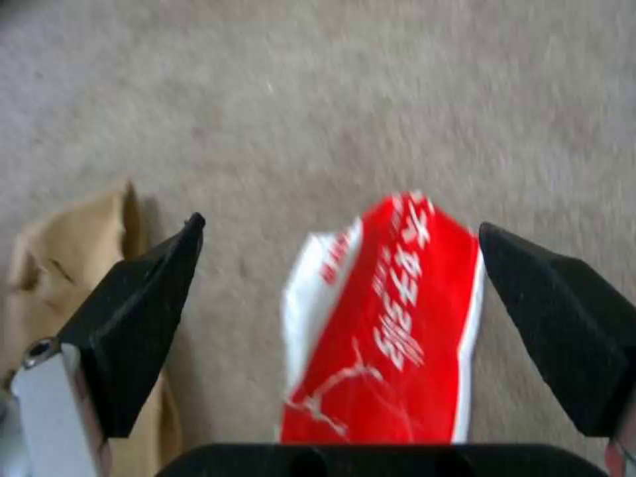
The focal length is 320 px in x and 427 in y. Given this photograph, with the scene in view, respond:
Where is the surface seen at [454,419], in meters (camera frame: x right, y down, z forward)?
(0.055, 0.055, 0.129)

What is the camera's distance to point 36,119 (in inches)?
12.09

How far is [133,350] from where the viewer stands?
7.9cm

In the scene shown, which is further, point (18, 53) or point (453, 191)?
point (18, 53)

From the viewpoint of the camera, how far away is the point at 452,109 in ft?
0.77

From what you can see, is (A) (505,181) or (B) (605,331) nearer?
(B) (605,331)

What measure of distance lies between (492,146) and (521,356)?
0.355ft

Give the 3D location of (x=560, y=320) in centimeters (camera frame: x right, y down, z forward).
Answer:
(6.2, 1.6, 8.2)

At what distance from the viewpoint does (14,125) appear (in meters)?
0.31

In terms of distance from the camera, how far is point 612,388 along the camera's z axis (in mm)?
68

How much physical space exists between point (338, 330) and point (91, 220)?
183 millimetres

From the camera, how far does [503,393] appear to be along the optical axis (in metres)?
0.15

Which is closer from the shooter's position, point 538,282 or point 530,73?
point 538,282

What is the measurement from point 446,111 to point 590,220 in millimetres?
102

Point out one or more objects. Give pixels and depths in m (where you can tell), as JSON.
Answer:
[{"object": "brown paper bag", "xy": [40, 284]}, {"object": "red wrapper", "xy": [391, 330], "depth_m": 0.135}]

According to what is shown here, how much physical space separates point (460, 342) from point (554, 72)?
0.637 ft

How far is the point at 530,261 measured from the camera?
0.307 feet

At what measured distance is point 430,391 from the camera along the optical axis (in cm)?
13.0
